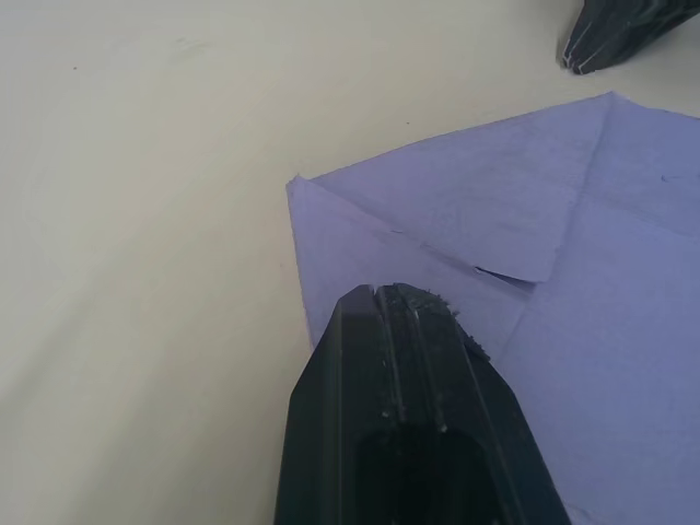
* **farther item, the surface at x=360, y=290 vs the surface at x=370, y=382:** surface at x=360, y=290
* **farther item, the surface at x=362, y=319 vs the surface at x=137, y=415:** surface at x=137, y=415
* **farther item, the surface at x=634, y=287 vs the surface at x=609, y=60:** surface at x=609, y=60
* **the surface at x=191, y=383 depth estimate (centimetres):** 10.1
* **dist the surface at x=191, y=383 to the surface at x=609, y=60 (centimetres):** 17.0
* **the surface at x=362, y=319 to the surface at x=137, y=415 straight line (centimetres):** 6.4
